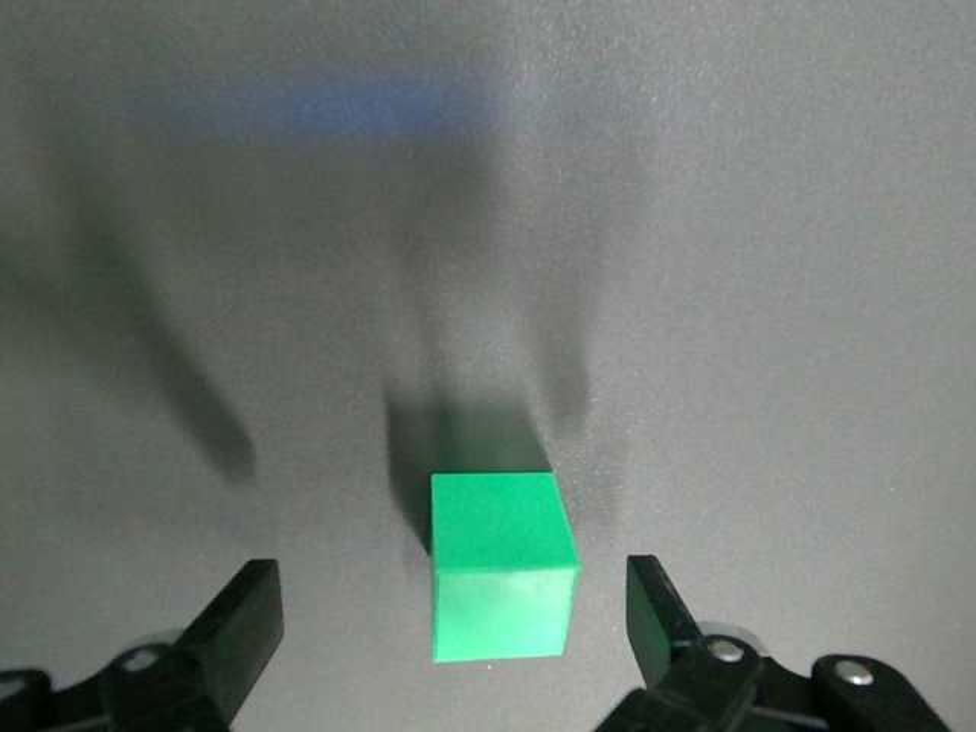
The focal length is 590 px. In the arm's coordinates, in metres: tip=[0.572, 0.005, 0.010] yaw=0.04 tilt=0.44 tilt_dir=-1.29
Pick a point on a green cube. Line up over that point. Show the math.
Green cube: at (507, 563)
Going straight down, the gripper lands at: (455, 596)
Offset right in the picture ≈ 0.012 m
Offset up in the picture ≈ 0.027 m
Picture right, in the arm's axes = (cos(yaw), sin(yaw)) = (cos(0.04), sin(0.04)) = (0.999, 0.040)
Picture up, in the arm's axes = (-sin(yaw), cos(yaw)) = (-0.040, 0.999)
Move = offset right × picture right + offset up × picture up = 0.012 × (0.999, 0.040) + 0.027 × (-0.040, 0.999) = (0.011, 0.027) m
Goal = tip + move = (0.572, 0.005) + (0.011, 0.027) = (0.583, 0.032) m
Distance to move = √(0.011² + 0.027²) = 0.029 m
Lined up to begin with (within 0.02 m)? 0.029 ≥ 0.02, so no
